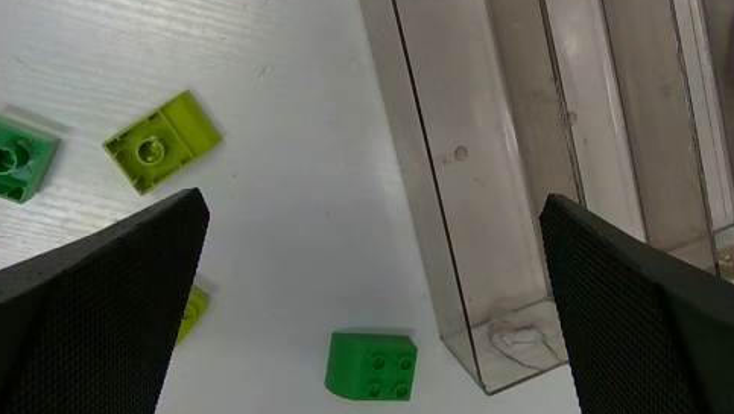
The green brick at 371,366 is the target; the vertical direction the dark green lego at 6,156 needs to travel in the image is down.
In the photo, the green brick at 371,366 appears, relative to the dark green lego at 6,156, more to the right.
